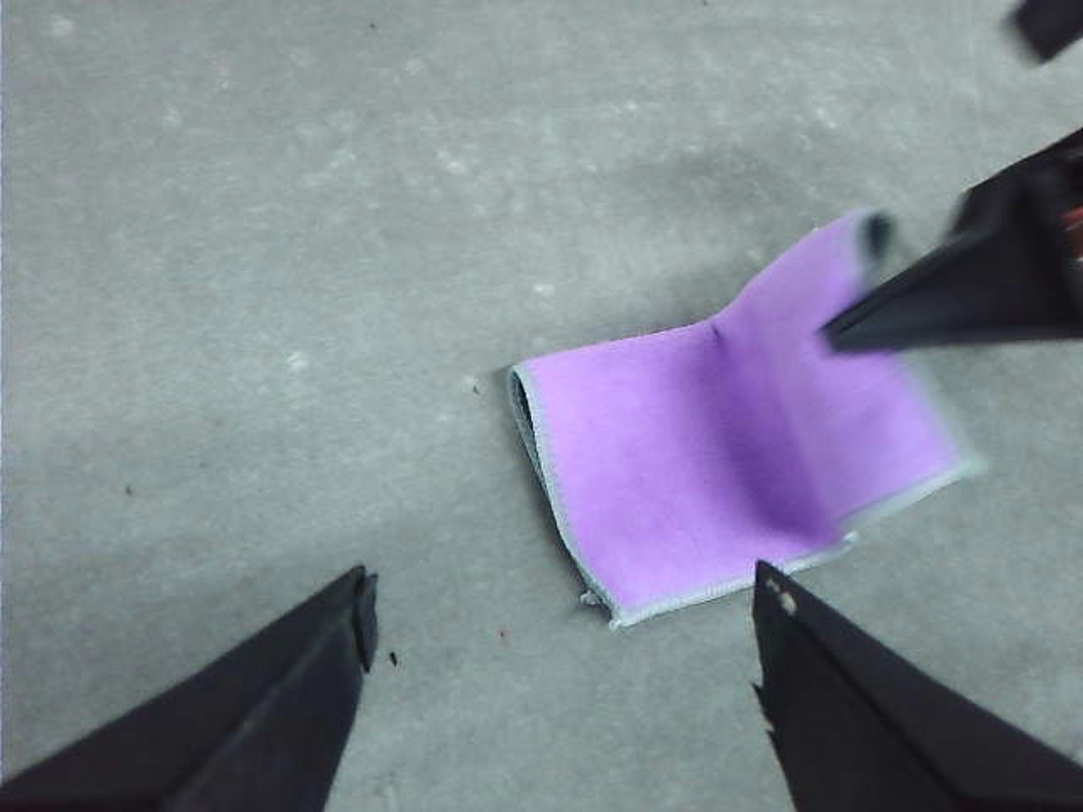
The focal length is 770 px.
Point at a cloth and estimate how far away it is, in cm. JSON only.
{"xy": [701, 449], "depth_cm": 36.0}
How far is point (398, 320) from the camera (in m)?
0.370
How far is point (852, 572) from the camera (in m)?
0.362
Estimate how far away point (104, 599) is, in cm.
29.0
